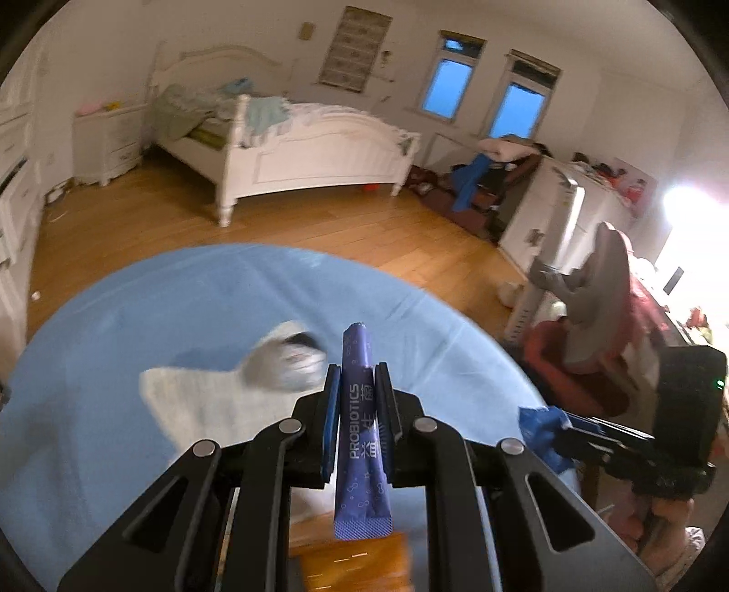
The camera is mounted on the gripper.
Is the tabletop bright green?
No, it's blue.

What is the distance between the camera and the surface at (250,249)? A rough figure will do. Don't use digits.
thirty centimetres

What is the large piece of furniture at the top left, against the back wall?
It is a bed with bedding piled on it.

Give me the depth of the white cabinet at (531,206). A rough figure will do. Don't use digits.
two hundred fourteen centimetres

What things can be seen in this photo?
Table, sachet, crumpled wrappers, bed, nightstand, windows, chair, black grippers, a hand

